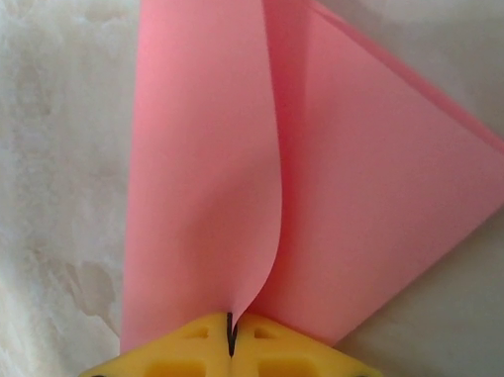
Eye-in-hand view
The pink paper at (212, 143): how do the jaws need to move on all three axes to get there? (Unit: cm)
Answer:
Left by 0.5 centimeters; up by 4.1 centimeters; forward by 2.2 centimeters
